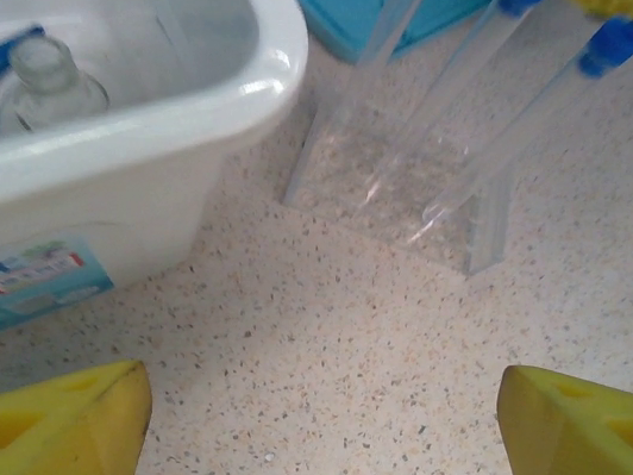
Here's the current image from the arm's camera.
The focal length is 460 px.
Compare the depth of the spot at pixel column 311, row 60 and the spot at pixel column 307, row 369. Which is farther?
Answer: spot at pixel column 311, row 60
Compare the depth of the spot at pixel column 292, row 461 and the spot at pixel column 443, row 213. Which is farther?
Answer: spot at pixel column 443, row 213
Compare the depth of the spot at pixel column 315, row 135 and the spot at pixel column 229, row 12. Which is farther?
Answer: spot at pixel column 315, row 135
what is distance of the spot at pixel column 632, row 406 to the camera
Measure in centimeters.
Answer: 7.2
Give me the direct distance from the spot at pixel column 292, row 461 to the spot at pixel column 307, row 369. Measure in centimeters.
Answer: 4.6
